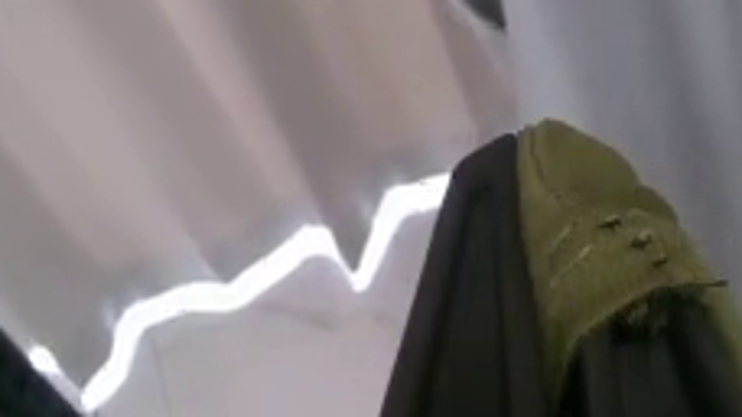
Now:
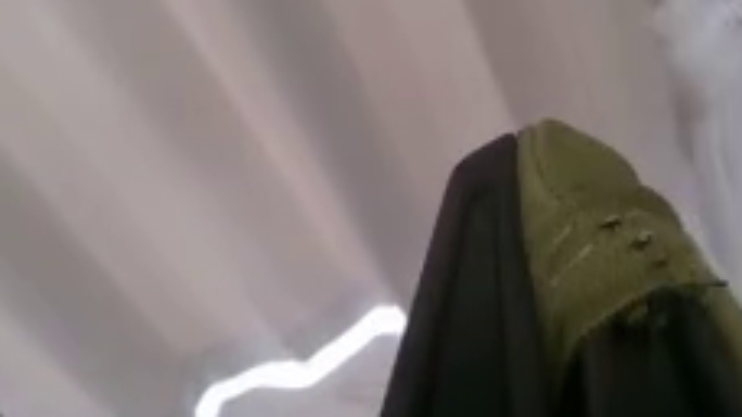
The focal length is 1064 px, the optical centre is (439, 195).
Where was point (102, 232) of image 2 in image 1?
[12, 119]
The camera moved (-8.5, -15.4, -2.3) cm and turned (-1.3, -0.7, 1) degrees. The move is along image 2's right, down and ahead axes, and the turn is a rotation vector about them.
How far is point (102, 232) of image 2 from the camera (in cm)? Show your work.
Match in image 1: (12, 119)
Lens distortion: small
With the camera's turn undone = (12, 119) rotated by (1.3, 0.7, -1) degrees = (25, 102)
Shift in y = 102 - 232 = -130 px
Pixels from centre = 102 - 195 = -93 px
Depth = (focal length * move down - pixels from centre * move ahead) / shift = (1064 * (-15.4) - (-93) * (-2.3)) / (-130) = (-16385.6 - 213.9) / (-130) = -16599.5 / (-130) = 127.7 cm
